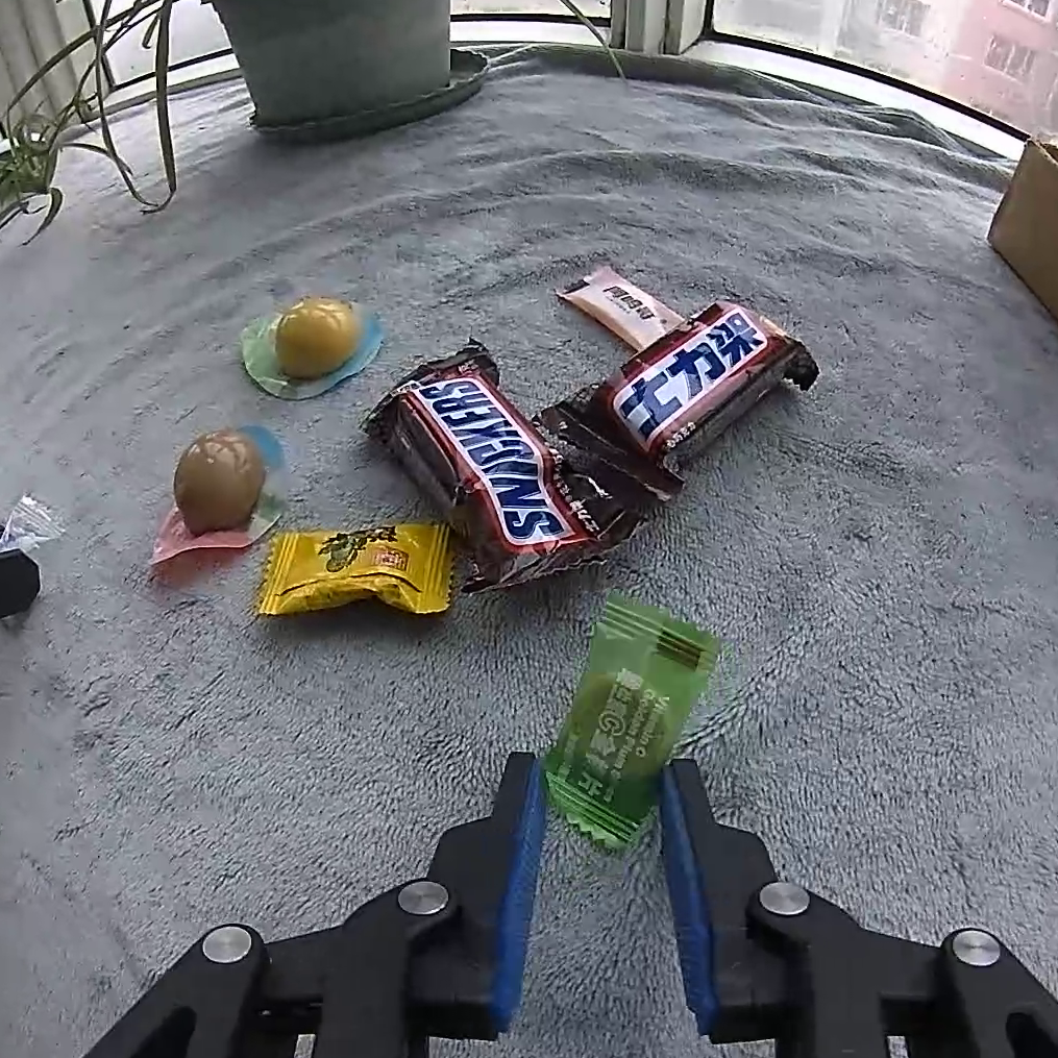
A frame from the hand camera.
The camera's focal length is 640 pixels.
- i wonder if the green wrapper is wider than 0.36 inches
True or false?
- True
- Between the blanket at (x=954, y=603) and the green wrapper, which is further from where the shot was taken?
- The blanket
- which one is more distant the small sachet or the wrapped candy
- The small sachet
